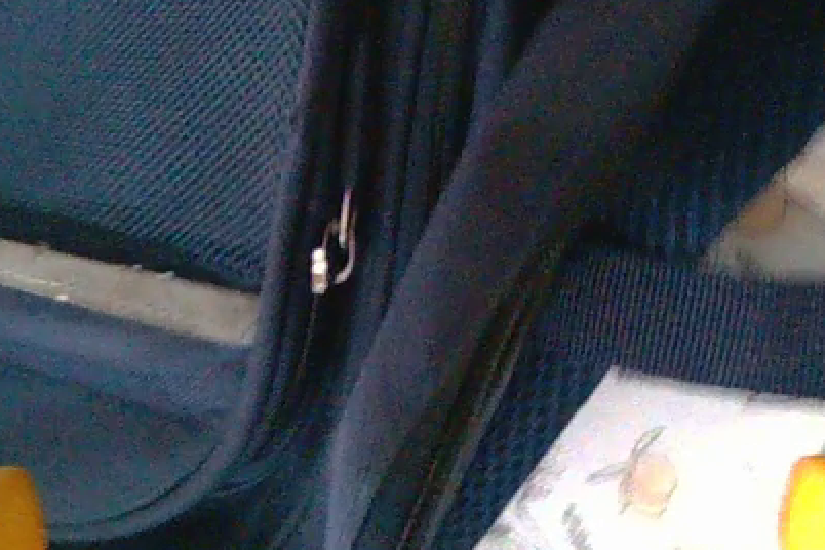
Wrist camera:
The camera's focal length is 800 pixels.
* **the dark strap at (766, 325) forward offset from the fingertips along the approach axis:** 5.2 cm
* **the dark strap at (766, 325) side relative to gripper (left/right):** right
